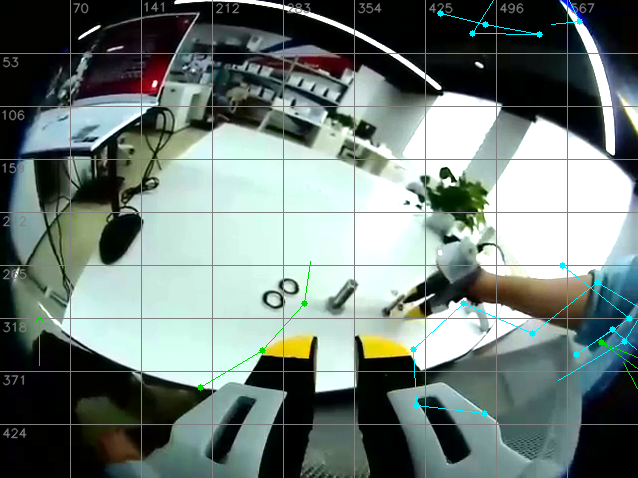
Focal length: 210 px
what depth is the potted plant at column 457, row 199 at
approx. 92.9 cm
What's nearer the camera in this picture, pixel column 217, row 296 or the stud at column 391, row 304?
pixel column 217, row 296
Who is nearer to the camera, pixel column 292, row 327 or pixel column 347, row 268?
pixel column 292, row 327
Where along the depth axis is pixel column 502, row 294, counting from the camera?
approx. 29.4 cm
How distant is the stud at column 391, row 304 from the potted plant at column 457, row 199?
approx. 80.5 cm
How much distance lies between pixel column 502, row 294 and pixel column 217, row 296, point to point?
approx. 49.3 cm
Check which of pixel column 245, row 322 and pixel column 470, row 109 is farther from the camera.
pixel column 470, row 109
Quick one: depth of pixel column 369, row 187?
approx. 103.6 cm
